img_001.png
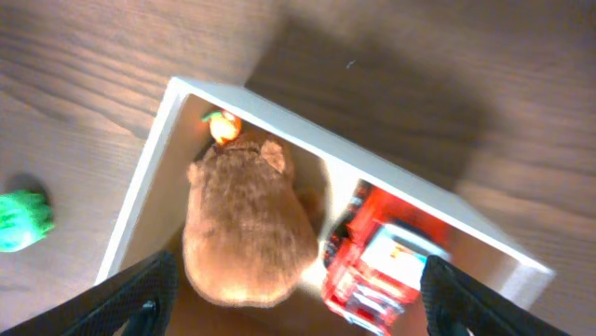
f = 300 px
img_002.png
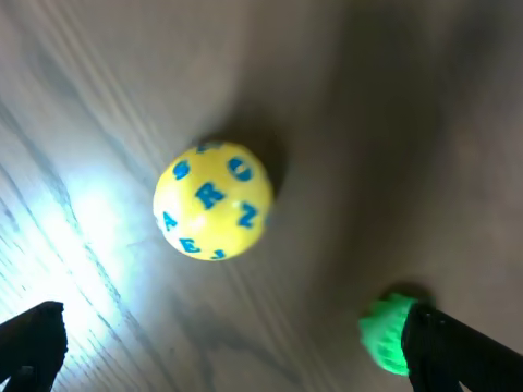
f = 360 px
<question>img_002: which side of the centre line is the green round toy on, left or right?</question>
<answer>right</answer>
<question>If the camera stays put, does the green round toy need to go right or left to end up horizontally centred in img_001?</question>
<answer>right</answer>
